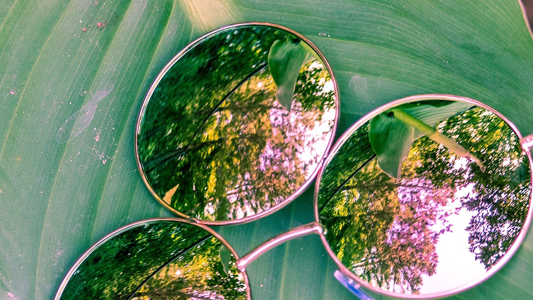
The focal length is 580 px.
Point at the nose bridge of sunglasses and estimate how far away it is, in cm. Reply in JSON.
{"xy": [278, 242], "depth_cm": 13.9}
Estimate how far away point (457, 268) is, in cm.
13.9
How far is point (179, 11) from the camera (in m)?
0.146
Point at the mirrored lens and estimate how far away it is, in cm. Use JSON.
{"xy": [425, 198], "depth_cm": 14.6}
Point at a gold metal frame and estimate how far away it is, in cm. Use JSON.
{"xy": [272, 243], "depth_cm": 13.9}
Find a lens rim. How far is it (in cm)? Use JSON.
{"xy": [468, 284], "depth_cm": 13.5}
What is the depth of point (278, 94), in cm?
15.0
